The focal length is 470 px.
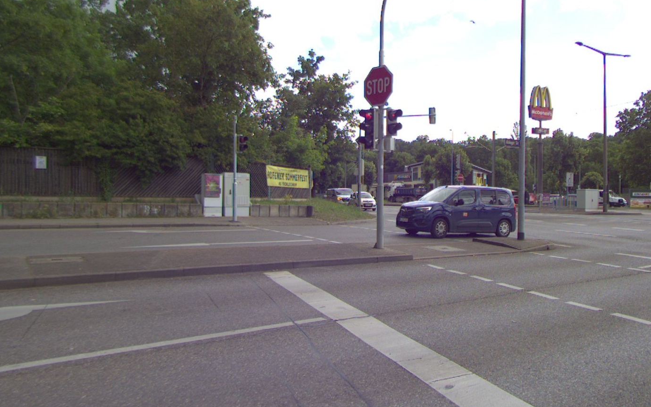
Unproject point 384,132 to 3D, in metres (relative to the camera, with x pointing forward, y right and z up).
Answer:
(10.65, 1.37, 1.56)

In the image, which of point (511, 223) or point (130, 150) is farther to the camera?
point (130, 150)

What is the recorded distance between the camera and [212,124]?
21.2 m

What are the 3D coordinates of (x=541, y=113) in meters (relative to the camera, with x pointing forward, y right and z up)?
(59.46, 28.51, 11.43)

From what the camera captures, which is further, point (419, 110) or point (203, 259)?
point (419, 110)

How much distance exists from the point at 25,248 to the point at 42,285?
4037mm

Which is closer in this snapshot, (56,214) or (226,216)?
(56,214)

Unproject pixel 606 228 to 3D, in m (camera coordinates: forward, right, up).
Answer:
(18.20, 11.44, -0.96)

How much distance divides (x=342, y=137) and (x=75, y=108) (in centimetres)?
2560

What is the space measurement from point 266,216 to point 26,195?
8533 mm

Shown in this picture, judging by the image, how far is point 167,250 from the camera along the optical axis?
9185 millimetres

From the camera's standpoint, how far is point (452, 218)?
15.3 m

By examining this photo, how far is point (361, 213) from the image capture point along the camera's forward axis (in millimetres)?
23940

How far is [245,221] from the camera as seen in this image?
59.8ft

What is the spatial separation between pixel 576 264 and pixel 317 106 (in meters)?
34.7

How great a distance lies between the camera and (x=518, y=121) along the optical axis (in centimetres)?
1366

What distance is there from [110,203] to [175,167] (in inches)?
128

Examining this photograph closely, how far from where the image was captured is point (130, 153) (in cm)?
1851

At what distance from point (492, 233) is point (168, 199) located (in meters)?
12.7

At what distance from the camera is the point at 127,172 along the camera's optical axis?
19.1 meters

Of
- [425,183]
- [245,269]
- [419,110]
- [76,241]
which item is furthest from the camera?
[425,183]

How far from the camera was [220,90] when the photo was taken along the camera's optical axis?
25329 millimetres

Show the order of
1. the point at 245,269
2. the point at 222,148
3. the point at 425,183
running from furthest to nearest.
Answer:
the point at 425,183 → the point at 222,148 → the point at 245,269
